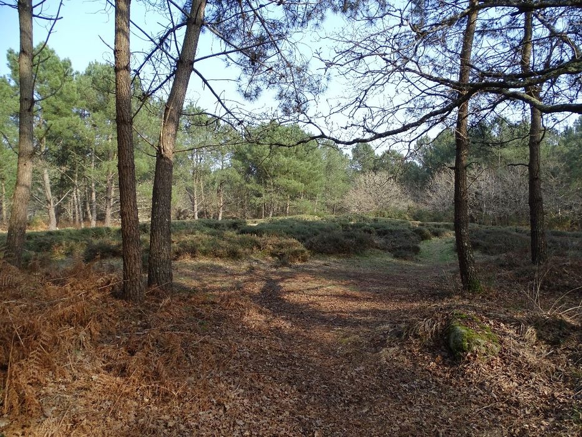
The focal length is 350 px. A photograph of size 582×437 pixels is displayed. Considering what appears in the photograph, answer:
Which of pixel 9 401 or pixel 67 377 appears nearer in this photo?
pixel 9 401

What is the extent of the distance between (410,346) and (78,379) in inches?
135

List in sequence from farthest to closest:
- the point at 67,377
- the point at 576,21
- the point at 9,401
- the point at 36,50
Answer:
the point at 36,50 → the point at 576,21 → the point at 67,377 → the point at 9,401

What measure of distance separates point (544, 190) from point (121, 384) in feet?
87.2

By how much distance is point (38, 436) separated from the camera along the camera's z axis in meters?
2.36

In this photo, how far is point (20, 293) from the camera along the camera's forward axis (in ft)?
12.9

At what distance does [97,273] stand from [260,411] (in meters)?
3.80

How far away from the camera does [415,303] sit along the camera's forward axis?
685cm

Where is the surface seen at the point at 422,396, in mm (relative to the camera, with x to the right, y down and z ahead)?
(1265, 1705, 3359)

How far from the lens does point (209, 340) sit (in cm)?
416

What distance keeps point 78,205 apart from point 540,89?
31.0 meters

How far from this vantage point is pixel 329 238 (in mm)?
13539

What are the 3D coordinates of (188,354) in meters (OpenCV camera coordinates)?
(-1.09, 1.46, 3.74)

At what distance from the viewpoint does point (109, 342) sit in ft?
12.0

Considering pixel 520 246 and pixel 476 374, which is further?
pixel 520 246

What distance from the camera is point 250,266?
10492 millimetres

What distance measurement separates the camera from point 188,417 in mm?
2891

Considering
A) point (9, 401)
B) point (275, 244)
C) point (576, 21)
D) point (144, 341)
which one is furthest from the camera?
point (275, 244)

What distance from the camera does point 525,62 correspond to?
167 inches

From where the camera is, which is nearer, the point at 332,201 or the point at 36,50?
the point at 36,50

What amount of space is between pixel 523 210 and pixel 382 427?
30.4m

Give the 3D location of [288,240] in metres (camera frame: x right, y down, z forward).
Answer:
(-0.09, 0.81, 12.84)

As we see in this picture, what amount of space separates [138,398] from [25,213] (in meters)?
5.30
